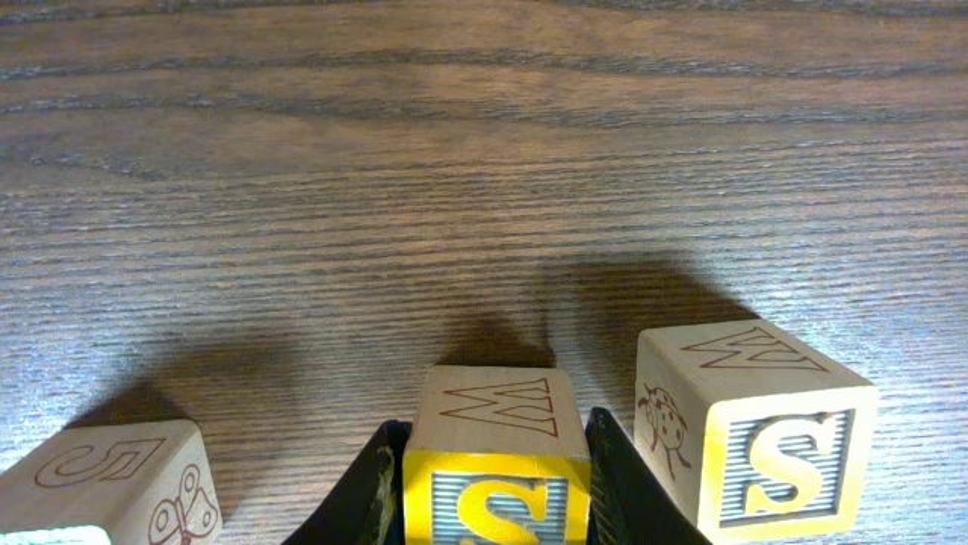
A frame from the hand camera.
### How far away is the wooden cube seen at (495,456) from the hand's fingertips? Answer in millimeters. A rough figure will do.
19 millimetres

